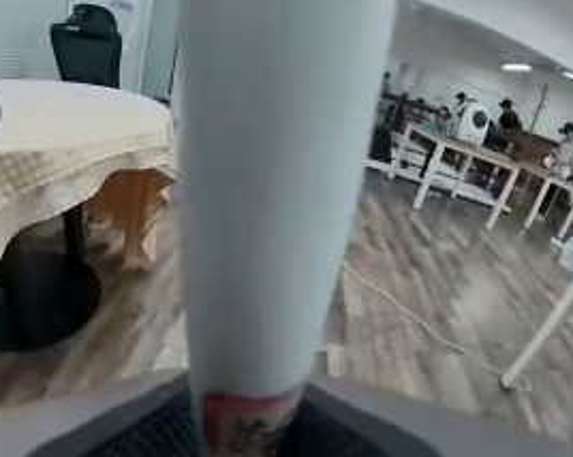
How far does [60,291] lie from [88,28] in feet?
4.12

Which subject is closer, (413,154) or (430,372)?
(430,372)

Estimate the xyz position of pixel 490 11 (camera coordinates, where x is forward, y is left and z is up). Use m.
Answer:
(3.137, -2.527, 2.534)

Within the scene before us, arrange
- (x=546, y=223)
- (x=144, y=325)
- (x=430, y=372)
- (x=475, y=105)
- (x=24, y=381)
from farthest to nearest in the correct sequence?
(x=546, y=223)
(x=475, y=105)
(x=430, y=372)
(x=144, y=325)
(x=24, y=381)

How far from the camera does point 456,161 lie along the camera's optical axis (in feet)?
16.70

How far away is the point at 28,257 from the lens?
1.15 metres

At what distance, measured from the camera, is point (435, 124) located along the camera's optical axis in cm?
337.4

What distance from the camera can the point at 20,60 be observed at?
1.27 m

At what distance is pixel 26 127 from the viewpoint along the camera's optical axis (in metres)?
0.51

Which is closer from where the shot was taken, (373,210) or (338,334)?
(338,334)

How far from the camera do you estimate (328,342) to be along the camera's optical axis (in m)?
1.30

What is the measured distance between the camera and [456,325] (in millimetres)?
1616

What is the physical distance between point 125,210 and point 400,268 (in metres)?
1.63

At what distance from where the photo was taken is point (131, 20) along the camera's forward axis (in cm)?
218.6

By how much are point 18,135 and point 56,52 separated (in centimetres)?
136.2

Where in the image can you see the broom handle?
(261,86)

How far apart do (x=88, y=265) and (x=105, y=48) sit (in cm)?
106.9

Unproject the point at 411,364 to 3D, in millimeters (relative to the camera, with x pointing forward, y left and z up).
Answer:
(1300, -535, -572)
